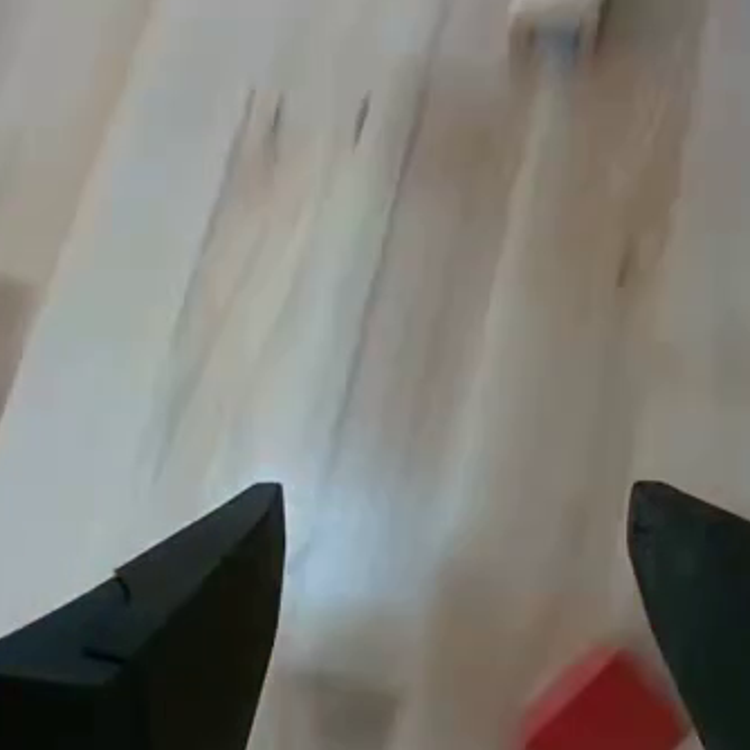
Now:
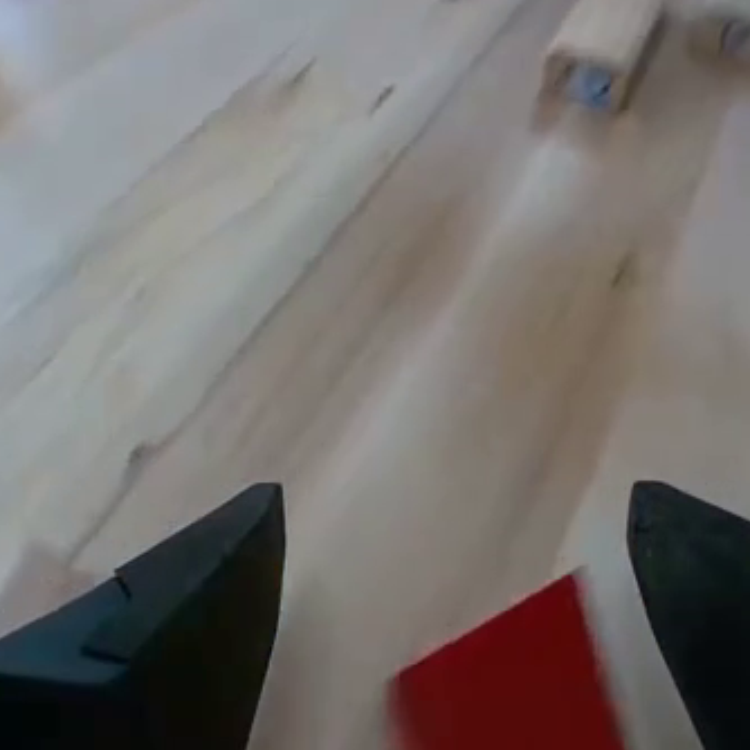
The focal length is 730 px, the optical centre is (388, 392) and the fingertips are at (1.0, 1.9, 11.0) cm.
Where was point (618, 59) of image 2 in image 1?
[585, 9]
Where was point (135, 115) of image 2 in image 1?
[154, 220]
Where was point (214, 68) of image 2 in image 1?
[196, 134]
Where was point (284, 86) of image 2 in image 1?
[266, 136]
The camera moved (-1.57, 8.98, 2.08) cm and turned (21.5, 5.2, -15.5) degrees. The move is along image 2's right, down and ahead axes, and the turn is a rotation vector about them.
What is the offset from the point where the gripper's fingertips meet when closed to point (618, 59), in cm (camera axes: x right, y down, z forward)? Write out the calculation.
In image 1: (585, 9)
Lens distortion: small
With the camera's turn undone = (585, 9) rotated by (-21.5, -5.2, 15.5) degrees = (549, 363)
Parallax in y = 363 - 59 = 304 px
Pixels from centre = 363 - 392 = -29 px
Depth = (focal length · move down - pixels from centre · move ahead) / parallax = (730 · 8.98 - (-29) · 2.08) / 304 = (6555.4 - (-60.32)) / 304 = 6615.72 / 304 = 21.8 cm
Right of the camera = (x - centre x) · depth / focal length = (618 - 388) · 21.8 / 730 = 6.9 cm
Down from the camera = (y - centre y) · depth / focal length = (59 - 392) · 21.8 / 730 = -9.9 cm
From the fingertips = (right, down, depth) - fingertips = (6.9, -9.9, 21.8) - (1.0, 1.9, 11.0) = (5.9, -11.8, 10.8) cm
Would closing now pinch that exact spot? no
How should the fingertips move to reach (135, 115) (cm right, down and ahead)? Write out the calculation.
In image 1: (154, 220)
Lens distortion: small
With the camera's turn undone = (154, 220) rotated by (-21.5, -5.2, 15.5) degrees = (106, 428)
Parallax in y = 428 - 115 = 313 px
Pixels from centre = 428 - 392 = 36 px
Depth = (focal length · move down - pixels from centre · move ahead) / parallax = (730 · 8.98 - 36 · 2.08) / 313 = (6555.4 - 74.88) / 313 = 6480.52 / 313 = 20.7 cm
Right of the camera = (x - centre x) · depth / focal length = (135 - 388) · 20.7 / 730 = -7.2 cm
Down from the camera = (y - centre y) · depth / focal length = (115 - 392) · 20.7 / 730 = -7.9 cm
From the fingertips = (right, down, depth) - fingertips = (-7.2, -7.9, 20.7) - (1.0, 1.9, 11.0) = (-8.2, -9.8, 9.7) cm
Would closing now pinch that exact spot? no
